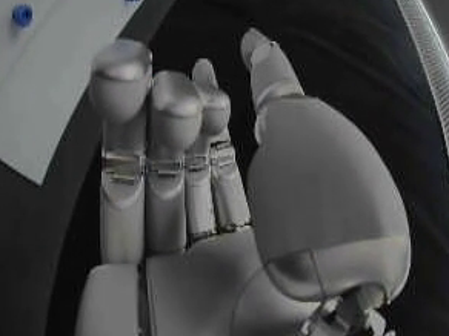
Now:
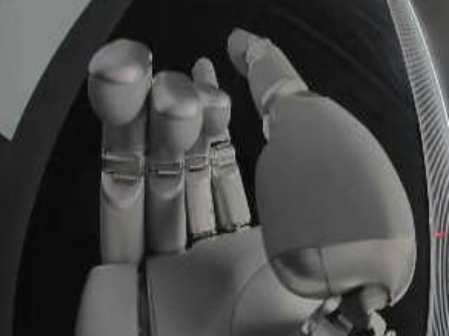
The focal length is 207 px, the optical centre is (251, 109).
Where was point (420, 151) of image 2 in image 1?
[444, 150]
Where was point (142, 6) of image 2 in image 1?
[159, 40]
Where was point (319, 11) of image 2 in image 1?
[331, 24]
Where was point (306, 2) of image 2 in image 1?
[319, 17]
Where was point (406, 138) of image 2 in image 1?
[425, 138]
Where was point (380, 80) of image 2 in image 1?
[398, 85]
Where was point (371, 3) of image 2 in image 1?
[382, 8]
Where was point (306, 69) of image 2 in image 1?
[324, 85]
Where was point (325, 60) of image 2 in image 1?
[342, 73]
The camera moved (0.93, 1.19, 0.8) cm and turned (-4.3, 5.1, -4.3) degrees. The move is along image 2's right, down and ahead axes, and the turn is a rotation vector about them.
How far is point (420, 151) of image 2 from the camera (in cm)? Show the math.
Same point in image 1: (444, 150)
Lens distortion: too large to triangulate
Estimated depth ≈ 148.3 cm
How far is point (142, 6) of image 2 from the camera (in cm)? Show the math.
Same point in image 1: (159, 40)
Lens distortion: too large to triangulate
Estimated depth ≈ 71.2 cm
